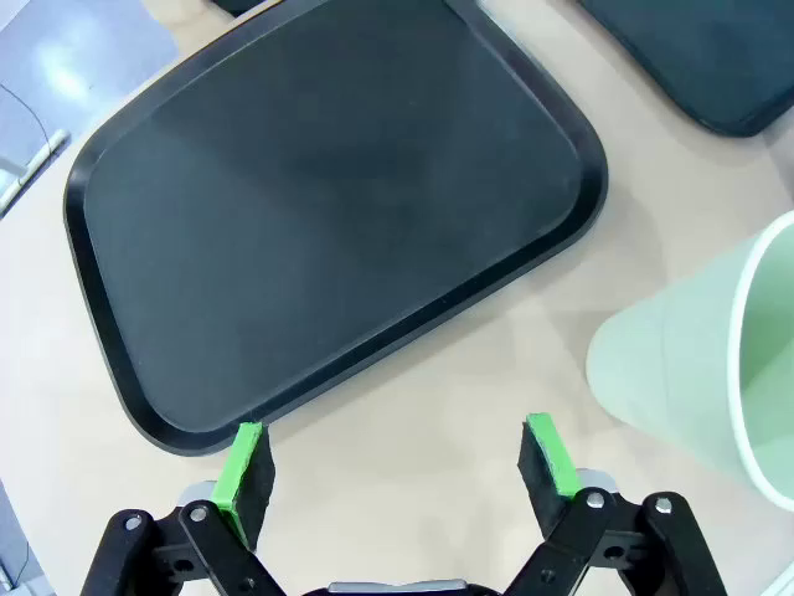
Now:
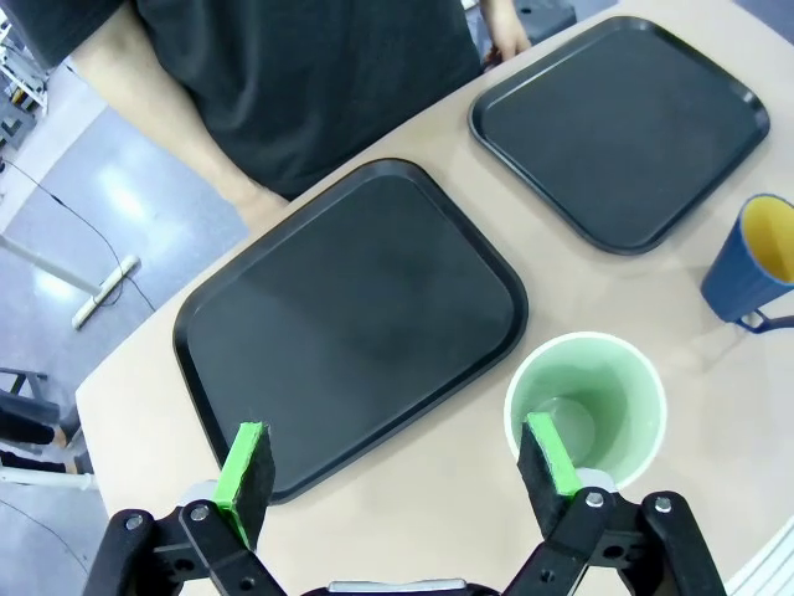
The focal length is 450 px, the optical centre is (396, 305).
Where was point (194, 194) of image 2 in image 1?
[133, 61]
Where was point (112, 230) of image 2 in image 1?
[43, 105]
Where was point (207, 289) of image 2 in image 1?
[117, 127]
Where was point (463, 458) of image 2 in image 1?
[498, 394]
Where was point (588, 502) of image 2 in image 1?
on the gripper
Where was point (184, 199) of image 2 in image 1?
[122, 67]
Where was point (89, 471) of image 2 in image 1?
hidden
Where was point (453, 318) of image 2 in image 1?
[491, 175]
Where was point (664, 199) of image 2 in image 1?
[754, 83]
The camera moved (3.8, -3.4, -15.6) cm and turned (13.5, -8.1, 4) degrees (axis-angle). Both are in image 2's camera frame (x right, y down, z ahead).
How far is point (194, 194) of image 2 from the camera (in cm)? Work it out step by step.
Same point in image 1: (133, 61)
Lens distortion: too large to triangulate
Depth ≈ 186.7 cm
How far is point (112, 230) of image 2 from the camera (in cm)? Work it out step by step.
Same point in image 1: (43, 105)
Lens distortion: too large to triangulate
Depth ≈ 198.0 cm
